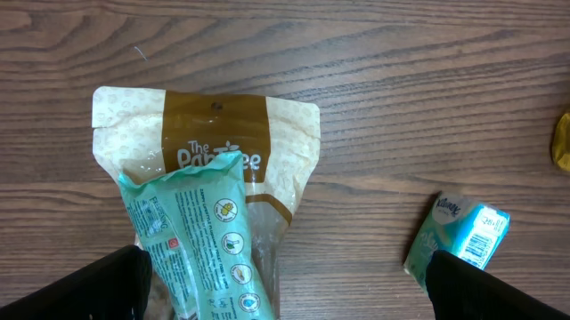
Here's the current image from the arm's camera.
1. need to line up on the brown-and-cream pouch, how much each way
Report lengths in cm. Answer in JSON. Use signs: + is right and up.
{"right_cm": -4.5, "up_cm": 0.6}
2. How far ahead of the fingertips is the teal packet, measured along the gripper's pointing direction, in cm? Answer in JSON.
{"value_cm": 5.6}
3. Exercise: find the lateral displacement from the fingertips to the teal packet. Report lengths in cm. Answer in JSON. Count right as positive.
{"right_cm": -5.1}
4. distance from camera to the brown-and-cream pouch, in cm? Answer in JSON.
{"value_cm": 18.6}
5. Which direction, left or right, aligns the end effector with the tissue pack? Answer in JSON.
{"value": "right"}
